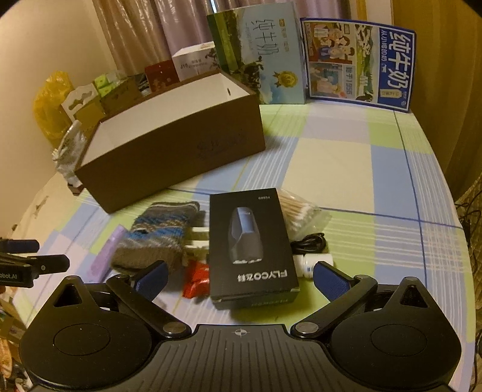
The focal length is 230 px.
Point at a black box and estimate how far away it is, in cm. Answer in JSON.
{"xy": [251, 266], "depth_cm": 20.2}
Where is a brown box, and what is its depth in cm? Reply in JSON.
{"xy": [201, 124], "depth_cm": 34.0}
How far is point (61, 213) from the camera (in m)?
0.925
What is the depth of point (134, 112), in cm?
49.1
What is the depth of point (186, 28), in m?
1.153
